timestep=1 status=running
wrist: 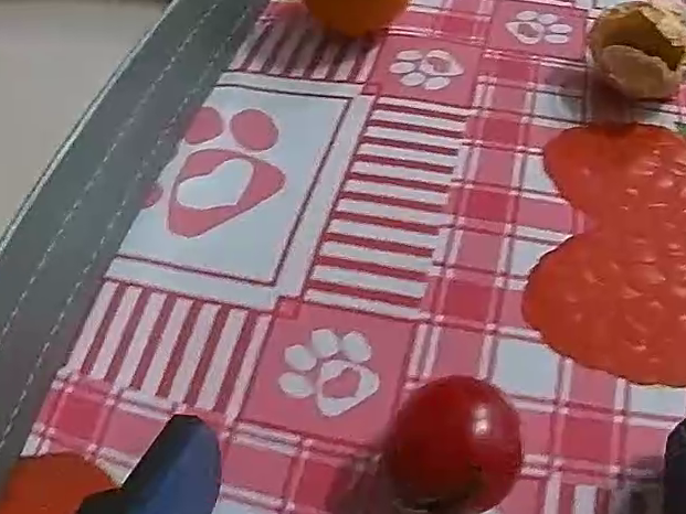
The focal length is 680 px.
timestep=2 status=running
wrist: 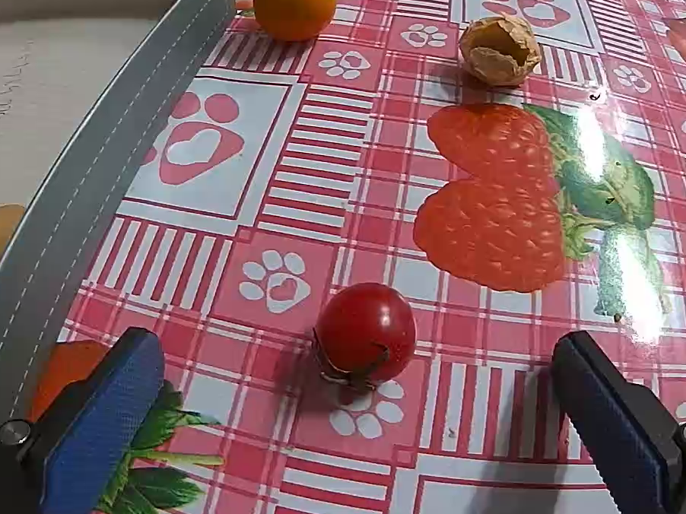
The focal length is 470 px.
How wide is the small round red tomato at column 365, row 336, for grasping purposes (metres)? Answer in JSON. {"result_m": 0.023}
